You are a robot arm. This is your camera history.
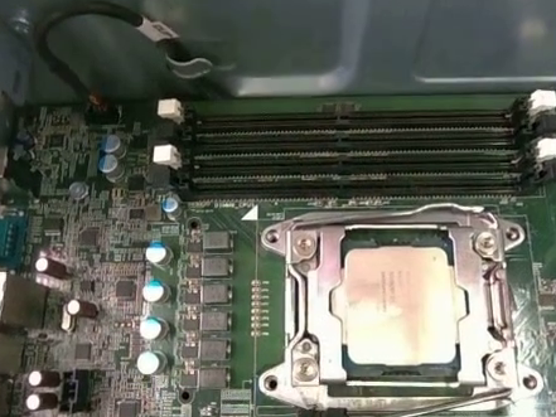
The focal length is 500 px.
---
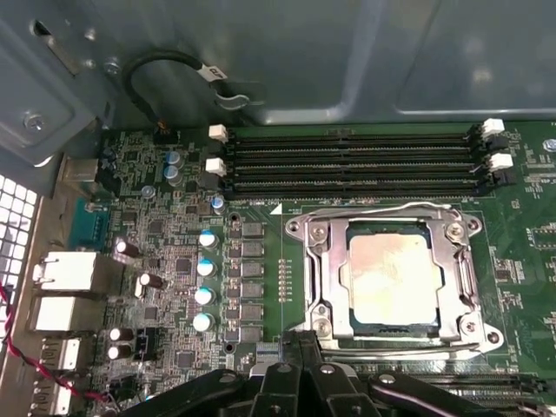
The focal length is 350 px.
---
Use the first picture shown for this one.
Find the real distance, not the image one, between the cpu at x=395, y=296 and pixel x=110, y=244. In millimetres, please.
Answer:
About 114 mm.
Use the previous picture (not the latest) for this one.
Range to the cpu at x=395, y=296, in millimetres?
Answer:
181 mm from the camera.
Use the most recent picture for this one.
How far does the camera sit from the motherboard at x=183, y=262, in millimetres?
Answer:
Close to 180 mm.
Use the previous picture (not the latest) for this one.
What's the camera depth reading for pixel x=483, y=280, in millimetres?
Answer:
Roughly 183 mm from the viewpoint.
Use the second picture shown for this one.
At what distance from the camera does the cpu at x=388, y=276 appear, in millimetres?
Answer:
166 mm from the camera.
